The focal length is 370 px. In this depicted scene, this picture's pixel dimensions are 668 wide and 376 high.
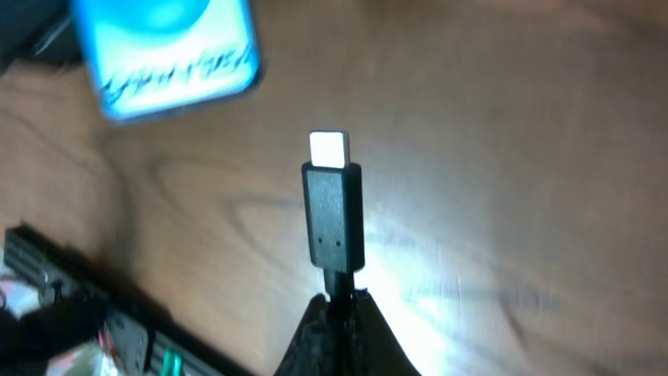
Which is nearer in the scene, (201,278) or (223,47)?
(223,47)

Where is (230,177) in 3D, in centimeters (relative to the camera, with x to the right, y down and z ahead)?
(-10.2, -1.0, 36.0)

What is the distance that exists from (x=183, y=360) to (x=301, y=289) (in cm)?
16.9

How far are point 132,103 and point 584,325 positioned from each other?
30.8cm

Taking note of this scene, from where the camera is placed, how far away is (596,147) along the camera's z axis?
23.7 cm

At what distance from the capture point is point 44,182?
0.490 meters

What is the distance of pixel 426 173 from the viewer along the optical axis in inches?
11.14

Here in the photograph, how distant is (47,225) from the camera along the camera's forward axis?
504mm

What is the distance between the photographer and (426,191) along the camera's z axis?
0.285 m

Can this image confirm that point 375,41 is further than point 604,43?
Yes

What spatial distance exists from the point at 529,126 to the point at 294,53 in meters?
0.192

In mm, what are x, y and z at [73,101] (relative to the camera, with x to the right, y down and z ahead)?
(-317, -105, 441)

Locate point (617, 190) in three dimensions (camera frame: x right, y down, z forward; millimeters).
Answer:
(182, 1, 236)

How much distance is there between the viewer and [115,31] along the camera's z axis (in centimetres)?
15.4

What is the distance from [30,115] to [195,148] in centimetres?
29.2

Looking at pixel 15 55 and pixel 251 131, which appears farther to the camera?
pixel 251 131

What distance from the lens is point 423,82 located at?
274 mm

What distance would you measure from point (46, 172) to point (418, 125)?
49.5 cm

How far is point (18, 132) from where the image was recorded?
1.633ft

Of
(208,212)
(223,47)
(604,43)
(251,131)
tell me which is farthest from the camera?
(208,212)

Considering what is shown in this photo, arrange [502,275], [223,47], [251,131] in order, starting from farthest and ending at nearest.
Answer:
[251,131]
[502,275]
[223,47]

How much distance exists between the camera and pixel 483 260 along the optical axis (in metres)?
0.275

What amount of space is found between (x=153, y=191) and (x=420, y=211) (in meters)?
0.293
